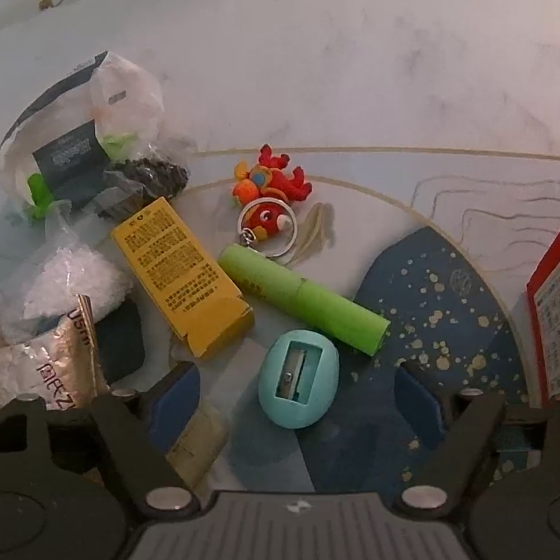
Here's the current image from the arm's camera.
Input: In the image, which direction should the teal egg-shaped sharpener be nudged to increase its distance from the foil packet at <57, 365>, right or left?
(1) right
(2) left
Output: (1) right
Input: To crop this photo so the foil packet at <57, 365> stays in but the teal egg-shaped sharpener is cut off, which side should I trim from, right or left?
(1) left
(2) right
Output: (2) right
